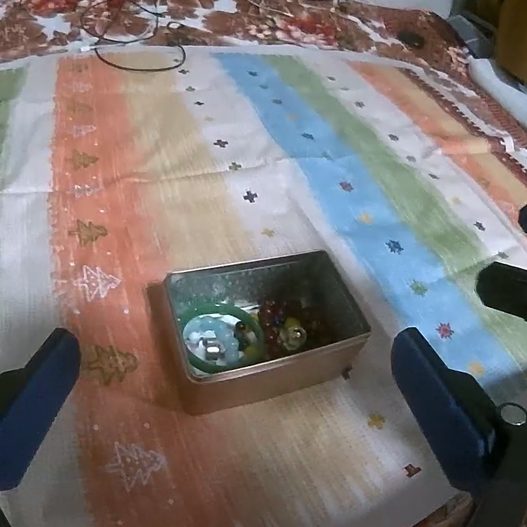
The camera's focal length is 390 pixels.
Question: Is the open metal tin at 279,387 narrow enough to fit between the fingers when they open to 20 cm? True or false?
Answer: True

Question: in the image, relative to the open metal tin at 279,387, is the striped cloth at 166,164 left or right?
Answer: left

Question: in the photo, does the open metal tin at 279,387 have to go down or up to get to the striped cloth at 166,164?
Answer: up

Question: Imagine the robot picked up the striped cloth at 166,164 and placed it at the open metal tin at 279,387. Would it have moved the object closer to the camera or farther from the camera?
Answer: closer

